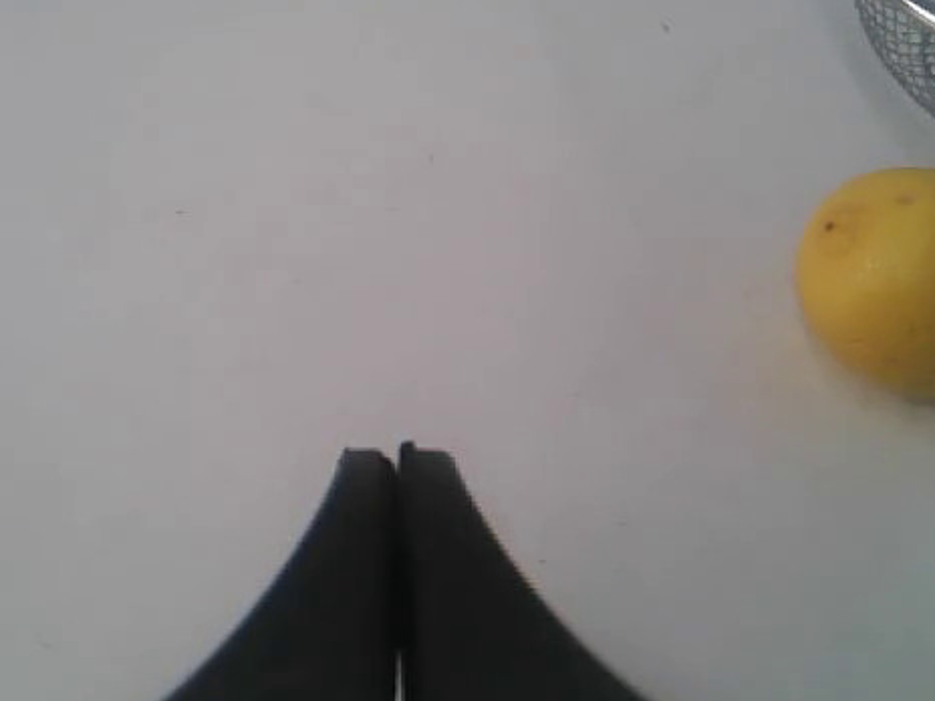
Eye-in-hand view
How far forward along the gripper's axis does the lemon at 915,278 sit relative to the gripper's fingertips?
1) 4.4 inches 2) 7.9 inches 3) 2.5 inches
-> 1
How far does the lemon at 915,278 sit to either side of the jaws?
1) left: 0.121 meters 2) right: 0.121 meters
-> 2
